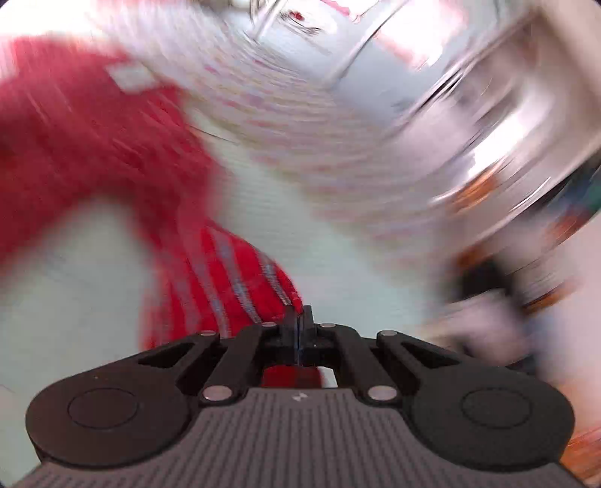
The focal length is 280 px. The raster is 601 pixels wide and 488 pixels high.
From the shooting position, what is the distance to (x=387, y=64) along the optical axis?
1494 millimetres

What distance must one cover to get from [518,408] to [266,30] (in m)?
2.125

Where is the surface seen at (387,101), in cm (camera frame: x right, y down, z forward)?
(58.2, -98.1, 165.2)

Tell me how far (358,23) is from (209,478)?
2011 millimetres

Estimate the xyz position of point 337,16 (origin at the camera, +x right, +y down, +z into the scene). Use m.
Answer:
(0.237, -1.483, 1.352)

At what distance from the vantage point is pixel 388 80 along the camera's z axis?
5.105 feet

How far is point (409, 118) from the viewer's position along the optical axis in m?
1.697

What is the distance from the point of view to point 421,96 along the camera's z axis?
1567 mm

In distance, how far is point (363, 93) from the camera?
1.656 m

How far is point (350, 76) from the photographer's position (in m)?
1.605

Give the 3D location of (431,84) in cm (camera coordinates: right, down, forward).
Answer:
(85.9, -108.0, 149.6)

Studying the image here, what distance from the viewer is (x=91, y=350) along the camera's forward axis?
18.2cm

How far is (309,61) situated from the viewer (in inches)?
62.73

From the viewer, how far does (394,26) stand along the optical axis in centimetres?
131.1
